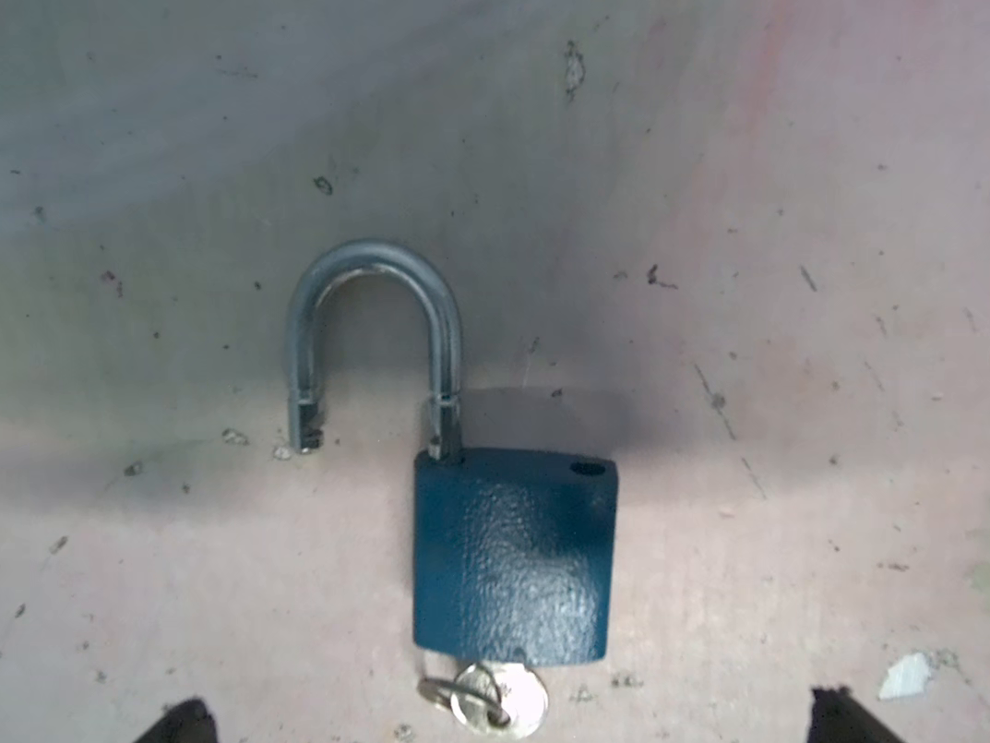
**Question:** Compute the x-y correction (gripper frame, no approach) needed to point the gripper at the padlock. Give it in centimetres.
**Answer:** 0.3 cm right, then 1.6 cm up

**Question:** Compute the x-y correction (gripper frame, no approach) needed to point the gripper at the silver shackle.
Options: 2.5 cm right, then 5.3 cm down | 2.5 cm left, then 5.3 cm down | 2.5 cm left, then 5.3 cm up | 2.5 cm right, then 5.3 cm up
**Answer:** 2.5 cm left, then 5.3 cm up

